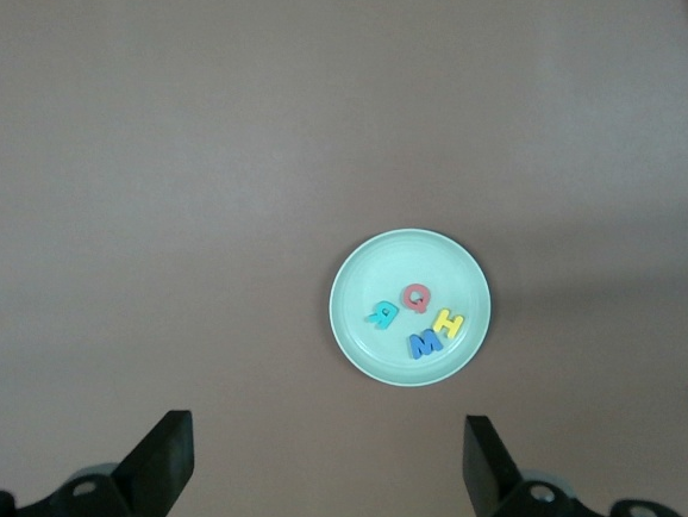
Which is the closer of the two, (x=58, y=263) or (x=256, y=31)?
(x=256, y=31)

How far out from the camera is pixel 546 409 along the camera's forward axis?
1.960 ft

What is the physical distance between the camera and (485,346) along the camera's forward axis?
593 mm

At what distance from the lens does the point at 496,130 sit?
560mm

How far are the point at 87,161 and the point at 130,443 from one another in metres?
0.387

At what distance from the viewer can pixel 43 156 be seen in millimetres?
604

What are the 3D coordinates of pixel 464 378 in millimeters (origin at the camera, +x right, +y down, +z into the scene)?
(159, 158, 600)

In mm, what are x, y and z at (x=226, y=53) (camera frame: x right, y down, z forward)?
(-144, -252, 572)

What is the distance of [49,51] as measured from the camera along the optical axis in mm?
587

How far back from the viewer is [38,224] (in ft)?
2.021

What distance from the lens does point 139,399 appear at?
2.088 ft

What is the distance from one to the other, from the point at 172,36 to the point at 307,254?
1.037ft

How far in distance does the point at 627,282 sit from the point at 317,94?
1.499 ft

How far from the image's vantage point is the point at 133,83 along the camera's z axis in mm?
585

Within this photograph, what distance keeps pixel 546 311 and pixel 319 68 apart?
41.8 centimetres

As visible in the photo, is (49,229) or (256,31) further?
(49,229)

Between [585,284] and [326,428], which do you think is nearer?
[585,284]

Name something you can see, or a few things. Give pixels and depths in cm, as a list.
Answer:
- mint green plate (355, 330): 59.4 cm
